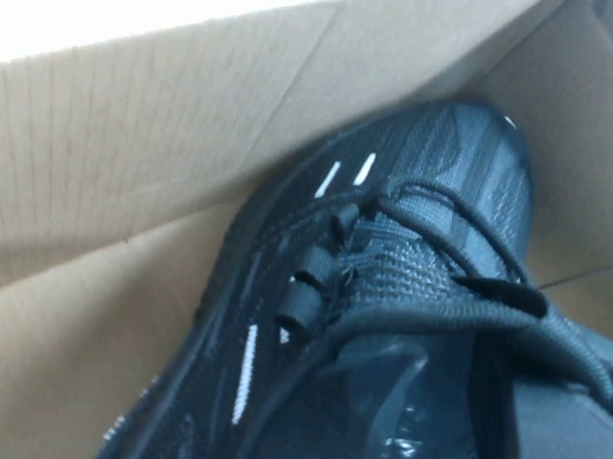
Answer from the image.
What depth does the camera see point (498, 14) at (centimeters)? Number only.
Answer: 20.2
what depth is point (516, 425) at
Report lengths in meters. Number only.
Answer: 0.071
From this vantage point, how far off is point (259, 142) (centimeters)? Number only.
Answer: 20.1
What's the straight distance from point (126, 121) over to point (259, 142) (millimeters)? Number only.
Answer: 65
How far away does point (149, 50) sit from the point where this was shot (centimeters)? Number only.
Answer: 12.3
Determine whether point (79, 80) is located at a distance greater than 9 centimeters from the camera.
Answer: Yes
